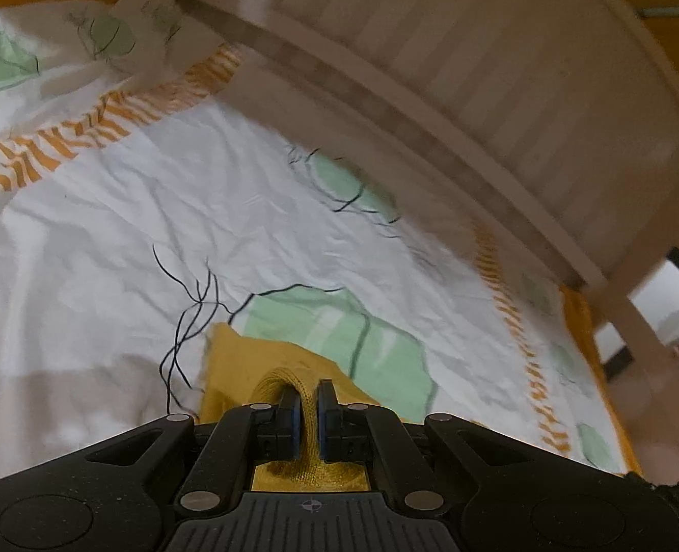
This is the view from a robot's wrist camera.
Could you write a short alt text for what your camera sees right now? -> A black two-fingered gripper reaches toward a mustard-yellow cloth lying on a patterned white sheet.
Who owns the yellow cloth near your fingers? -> I can't tell who owns it, since nothing in my view shows that.
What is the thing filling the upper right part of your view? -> It's a pale, slatted panel with a raised frame, which looks like the side or end of a bed or crib.
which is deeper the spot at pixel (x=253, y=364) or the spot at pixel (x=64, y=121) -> The spot at pixel (x=64, y=121).
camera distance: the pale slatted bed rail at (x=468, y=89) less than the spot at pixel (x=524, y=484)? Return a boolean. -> False
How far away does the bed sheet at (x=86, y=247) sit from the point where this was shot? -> About 0.261 m.
